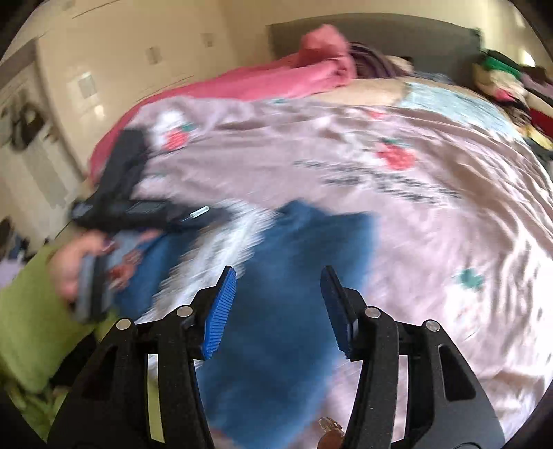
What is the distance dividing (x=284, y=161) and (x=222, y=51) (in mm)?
2823

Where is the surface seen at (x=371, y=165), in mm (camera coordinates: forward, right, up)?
(299, 148, 86)

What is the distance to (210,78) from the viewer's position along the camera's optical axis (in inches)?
84.53

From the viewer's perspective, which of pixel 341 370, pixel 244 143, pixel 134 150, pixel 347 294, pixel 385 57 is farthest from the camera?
pixel 385 57

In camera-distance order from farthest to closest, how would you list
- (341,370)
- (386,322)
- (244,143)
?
(244,143) > (341,370) > (386,322)

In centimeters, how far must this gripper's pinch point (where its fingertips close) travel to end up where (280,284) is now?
5.2

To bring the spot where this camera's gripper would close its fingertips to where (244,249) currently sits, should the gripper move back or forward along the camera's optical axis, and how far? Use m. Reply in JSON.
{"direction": "forward", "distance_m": 0.075}

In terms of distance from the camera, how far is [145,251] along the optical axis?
241mm

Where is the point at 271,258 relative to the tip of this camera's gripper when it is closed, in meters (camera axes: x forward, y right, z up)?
(0.068, -0.005, 0.001)

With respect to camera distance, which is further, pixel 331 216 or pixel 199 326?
pixel 331 216

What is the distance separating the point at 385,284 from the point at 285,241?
4.12 inches

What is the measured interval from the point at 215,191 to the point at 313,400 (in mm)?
316

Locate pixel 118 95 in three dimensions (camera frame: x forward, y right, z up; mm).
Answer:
(1386, -1552, 1239)

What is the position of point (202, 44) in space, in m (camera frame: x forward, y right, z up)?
(1.800, -0.891, 2.139)

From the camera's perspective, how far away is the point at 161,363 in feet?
0.159

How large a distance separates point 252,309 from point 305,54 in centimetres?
128.5

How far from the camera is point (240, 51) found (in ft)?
7.067

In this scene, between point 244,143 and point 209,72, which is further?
point 209,72

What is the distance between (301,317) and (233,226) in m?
0.115

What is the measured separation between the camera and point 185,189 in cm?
37.6

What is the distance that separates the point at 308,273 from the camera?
177mm

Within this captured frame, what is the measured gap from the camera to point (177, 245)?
0.248m

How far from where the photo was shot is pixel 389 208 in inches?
9.18

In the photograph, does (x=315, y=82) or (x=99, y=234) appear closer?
(x=99, y=234)

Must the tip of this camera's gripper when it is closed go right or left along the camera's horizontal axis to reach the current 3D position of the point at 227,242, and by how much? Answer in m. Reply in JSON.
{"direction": "left", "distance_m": 0.050}

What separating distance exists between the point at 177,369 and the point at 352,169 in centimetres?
31.5

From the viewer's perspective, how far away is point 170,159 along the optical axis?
48.9 centimetres
